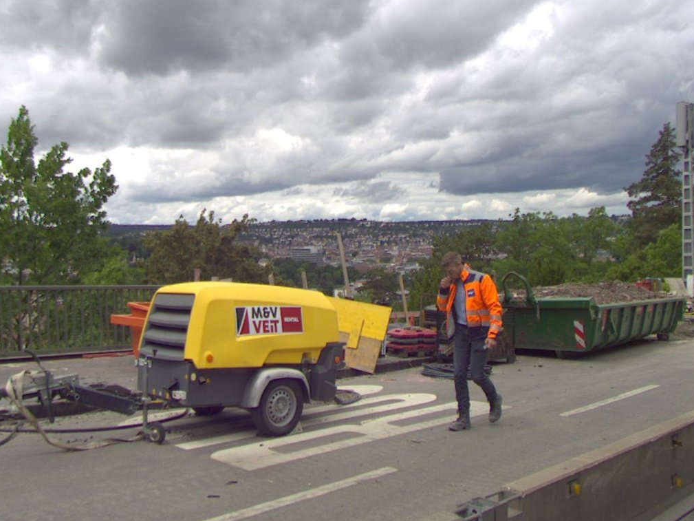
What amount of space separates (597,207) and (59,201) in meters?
67.5

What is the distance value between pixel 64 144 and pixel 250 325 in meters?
13.2

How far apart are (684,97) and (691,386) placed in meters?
27.5

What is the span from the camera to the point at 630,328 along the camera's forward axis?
559 inches

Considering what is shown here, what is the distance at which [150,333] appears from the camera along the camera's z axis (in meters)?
6.34

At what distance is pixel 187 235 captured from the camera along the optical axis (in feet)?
66.4

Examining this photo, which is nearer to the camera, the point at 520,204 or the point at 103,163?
the point at 103,163

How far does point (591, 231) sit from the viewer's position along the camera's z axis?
236ft

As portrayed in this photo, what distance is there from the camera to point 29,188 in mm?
14843

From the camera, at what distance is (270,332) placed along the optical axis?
6.38 metres

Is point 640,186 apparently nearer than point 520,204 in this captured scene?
Yes

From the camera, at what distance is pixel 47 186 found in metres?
15.2

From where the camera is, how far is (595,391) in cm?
911

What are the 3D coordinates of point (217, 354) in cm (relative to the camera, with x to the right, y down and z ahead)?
(-114, 79, 584)

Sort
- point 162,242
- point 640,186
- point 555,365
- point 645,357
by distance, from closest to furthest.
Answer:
point 555,365 → point 645,357 → point 162,242 → point 640,186

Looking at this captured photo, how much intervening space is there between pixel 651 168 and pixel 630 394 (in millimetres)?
47856

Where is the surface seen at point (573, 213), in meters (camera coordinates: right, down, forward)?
(23.85, -4.81, 77.58)

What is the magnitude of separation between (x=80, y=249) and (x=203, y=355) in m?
13.0

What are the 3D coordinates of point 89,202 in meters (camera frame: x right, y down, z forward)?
(-6.42, -1.39, 16.29)

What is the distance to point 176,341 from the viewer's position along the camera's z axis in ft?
19.8

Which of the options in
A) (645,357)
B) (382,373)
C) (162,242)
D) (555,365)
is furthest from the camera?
(162,242)

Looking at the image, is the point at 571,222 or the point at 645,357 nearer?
the point at 645,357

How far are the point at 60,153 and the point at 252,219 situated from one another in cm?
649
